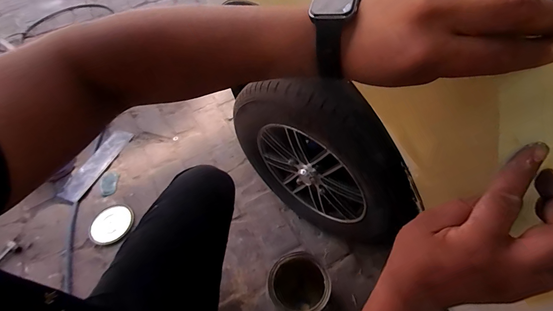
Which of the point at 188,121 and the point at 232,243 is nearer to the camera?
the point at 232,243

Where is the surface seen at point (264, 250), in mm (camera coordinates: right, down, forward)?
(-39, 304, 995)

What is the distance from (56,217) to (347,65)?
1.255 metres

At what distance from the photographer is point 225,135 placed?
50.91 inches

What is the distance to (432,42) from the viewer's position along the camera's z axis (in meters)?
0.195

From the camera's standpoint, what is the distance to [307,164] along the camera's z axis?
80.6 centimetres

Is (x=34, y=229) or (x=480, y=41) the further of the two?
(x=34, y=229)

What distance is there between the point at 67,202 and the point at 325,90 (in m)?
1.083

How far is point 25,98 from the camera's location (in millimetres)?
273

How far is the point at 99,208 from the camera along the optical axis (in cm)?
111.4

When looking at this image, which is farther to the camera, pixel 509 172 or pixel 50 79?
pixel 50 79

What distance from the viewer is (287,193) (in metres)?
0.974

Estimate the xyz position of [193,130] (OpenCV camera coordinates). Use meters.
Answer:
(-0.359, -0.108, 1.335)

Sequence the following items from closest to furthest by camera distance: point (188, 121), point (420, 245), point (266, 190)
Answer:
1. point (420, 245)
2. point (266, 190)
3. point (188, 121)

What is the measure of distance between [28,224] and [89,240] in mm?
258

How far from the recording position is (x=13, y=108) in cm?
27.0

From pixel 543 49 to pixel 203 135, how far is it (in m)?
1.201

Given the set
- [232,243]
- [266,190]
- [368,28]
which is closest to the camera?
[368,28]

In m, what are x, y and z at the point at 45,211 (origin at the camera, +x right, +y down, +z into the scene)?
(-0.846, 0.205, 1.135)

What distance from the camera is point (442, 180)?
38.9 cm

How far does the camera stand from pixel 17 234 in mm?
1082

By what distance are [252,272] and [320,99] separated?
0.606 metres

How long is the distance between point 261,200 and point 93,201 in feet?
2.053
